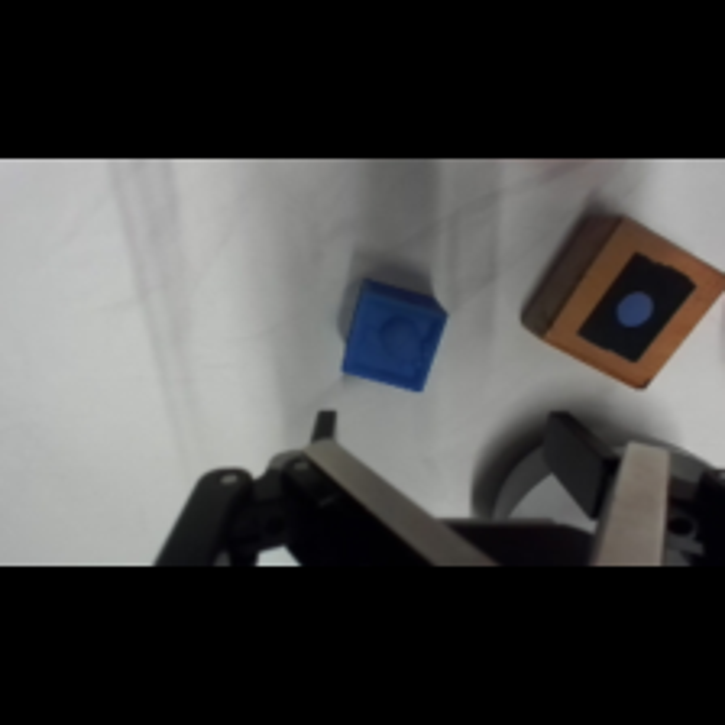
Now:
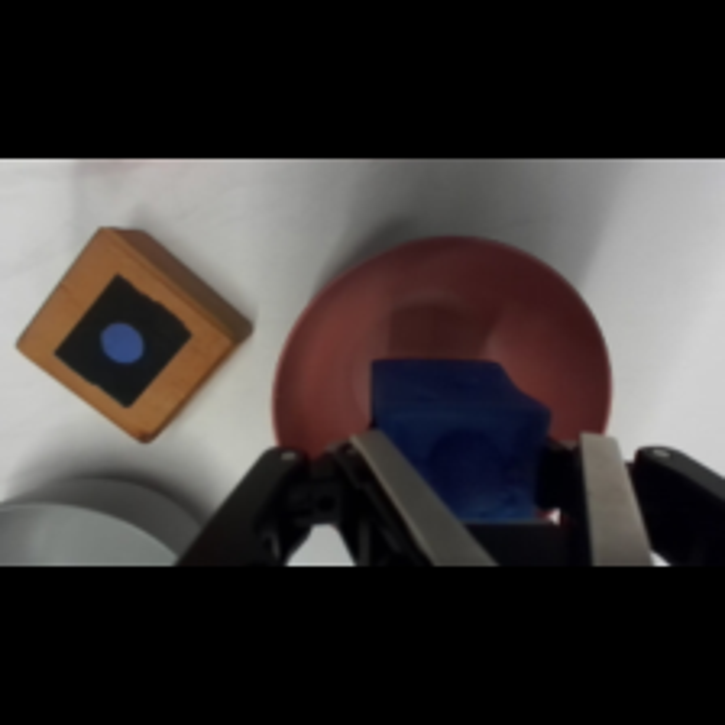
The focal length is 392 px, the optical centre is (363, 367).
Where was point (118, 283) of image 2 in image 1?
[635, 259]
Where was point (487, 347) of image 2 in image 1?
out of view
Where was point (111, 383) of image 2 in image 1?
[622, 345]
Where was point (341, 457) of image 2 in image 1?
on the gripper
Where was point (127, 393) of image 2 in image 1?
[635, 350]
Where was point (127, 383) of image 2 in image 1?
[636, 342]
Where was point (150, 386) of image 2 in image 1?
[655, 339]
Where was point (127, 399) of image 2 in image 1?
[635, 355]
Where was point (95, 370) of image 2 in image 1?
[609, 338]
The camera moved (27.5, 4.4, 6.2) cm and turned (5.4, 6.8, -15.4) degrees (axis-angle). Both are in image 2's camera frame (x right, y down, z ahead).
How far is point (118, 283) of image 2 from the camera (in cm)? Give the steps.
Same point in image 1: (635, 259)
Lens distortion: small
Without the rotation = (635, 259) rotated by (-5.4, -6.8, 15.4) degrees = (581, 367)
Shift in x = 581 − 118 = 463 px
Pixels from centre = 581 − 363 = 218 px
Depth = (focal length × move right − pixels from centre × move ahead) / shift = (392 × 27.5 − 218 × 6.2) / 463 = (10780 − 1351.6) / 463 = 9428.4 / 463 = 20.4 cm
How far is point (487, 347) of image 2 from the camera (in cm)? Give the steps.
Same point in image 1: out of view, so can't triangulate
Depth by eye ≈ 24.8 cm
